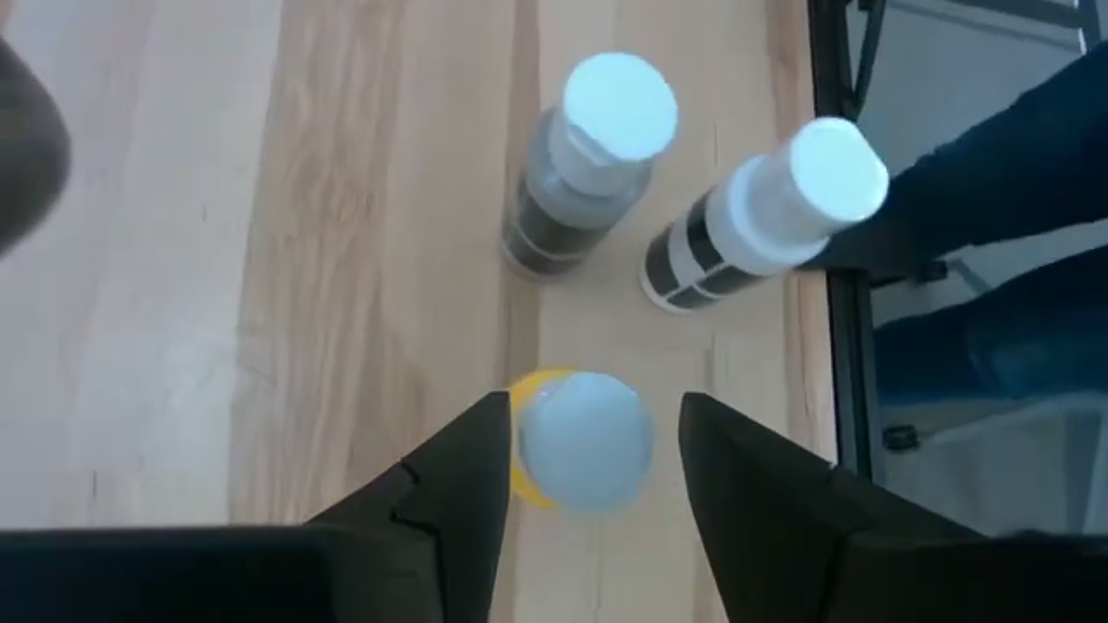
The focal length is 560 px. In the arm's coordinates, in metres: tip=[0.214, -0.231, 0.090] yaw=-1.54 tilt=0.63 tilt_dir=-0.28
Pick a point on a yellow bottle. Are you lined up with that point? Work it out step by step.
Yellow bottle: pixel (579, 443)
Where the gripper would land if it went straight down: (609, 415)
Gap right in the image ≈ -0.006 m
Gap up in the image ≈ -0.006 m
Image right, in the arm's axes = (cos(yaw), sin(yaw)) = (cos(-1.54), sin(-1.54)) = (0.031, -1.000)
Image up, in the arm's axes = (-sin(yaw), cos(yaw)) = (1.000, 0.031)
Move = gap right · image right + gap up · image up = -0.006 · (0.031, -1.000) + (-0.006) · (1.000, 0.031) = (-0.006, 0.006) m
New position = tip + move = (0.214, -0.231) + (-0.006, 0.006) = (0.208, -0.225) m
Distance to move = √((-0.006)² + 0.006²) = 0.008 m
Lined up (within 0.02 m)? 0.008 < 0.02, so yes
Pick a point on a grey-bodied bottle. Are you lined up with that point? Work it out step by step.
Grey-bodied bottle: pixel (587, 160)
Where the gripper would land if it went straight down: (609, 415)
Gap right in the image ≈ -0.002 m
Gap up in the image ≈ 0.058 m
Image right, in the arm's axes = (cos(yaw), sin(yaw)) = (cos(-1.54), sin(-1.54)) = (0.031, -1.000)
Image up, in the arm's axes = (-sin(yaw), cos(yaw)) = (1.000, 0.031)
Move = gap right · image right + gap up · image up = -0.002 · (0.031, -1.000) + 0.058 · (1.000, 0.031) = (0.058, 0.004) m
New position = tip + move = (0.214, -0.231) + (0.058, 0.004) = (0.272, -0.227) m
Distance to move = √(0.058² + 0.004²) = 0.058 m
Lined up (within 0.02 m)? 0.058 ≥ 0.02, so no
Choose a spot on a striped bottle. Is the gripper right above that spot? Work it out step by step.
Striped bottle: pixel (764, 211)
Where the gripper would land if it went straight down: (609, 415)
Gap right in the image ≈ 0.051 m
Gap up in the image ≈ 0.055 m
Image right, in the arm's axes = (cos(yaw), sin(yaw)) = (cos(-1.54), sin(-1.54)) = (0.031, -1.000)
Image up, in the arm's axes = (-sin(yaw), cos(yaw)) = (1.000, 0.031)
Move = gap right · image right + gap up · image up = 0.051 · (0.031, -1.000) + 0.055 · (1.000, 0.031) = (0.057, -0.049) m
New position = tip + move = (0.214, -0.231) + (0.057, -0.049) = (0.271, -0.280) m
Distance to move = √(0.057² + (-0.049)²) = 0.075 m
Lined up (within 0.02 m)? 0.075 ≥ 0.02, so no
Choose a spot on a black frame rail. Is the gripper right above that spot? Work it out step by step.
Black frame rail: pixel (847, 312)
Where the gripper would land if it went straight down: (609, 415)
Gap right in the image ≈ 0.141 m
Gap up in the image ≈ 0.054 m
Image right, in the arm's axes = (cos(yaw), sin(yaw)) = (cos(-1.54), sin(-1.54)) = (0.031, -1.000)
Image up, in the arm's axes = (-sin(yaw), cos(yaw)) = (1.000, 0.031)
Move = gap right · image right + gap up · image up = 0.141 · (0.031, -1.000) + 0.054 · (1.000, 0.031) = (0.058, -0.139) m
New position = tip + move = (0.214, -0.231) + (0.058, -0.139) = (0.272, -0.370) m
Distance to move = √(0.058² + (-0.139)²) = 0.151 m
Lined up (within 0.02 m)? 0.151 ≥ 0.02, so no
